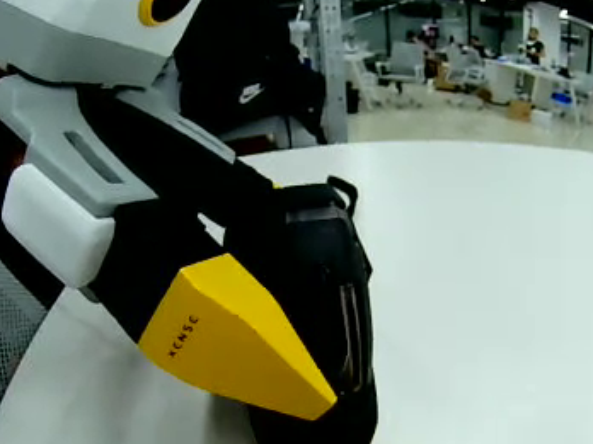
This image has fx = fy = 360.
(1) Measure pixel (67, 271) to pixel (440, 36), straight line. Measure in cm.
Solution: 597.3 cm
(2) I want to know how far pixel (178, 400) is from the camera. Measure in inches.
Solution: 5.8 in
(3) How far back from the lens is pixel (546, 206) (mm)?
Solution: 274 mm
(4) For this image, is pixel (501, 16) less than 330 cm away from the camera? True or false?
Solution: false
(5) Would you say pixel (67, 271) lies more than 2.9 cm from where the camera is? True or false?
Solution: true
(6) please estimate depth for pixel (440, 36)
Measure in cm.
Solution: 476.5 cm
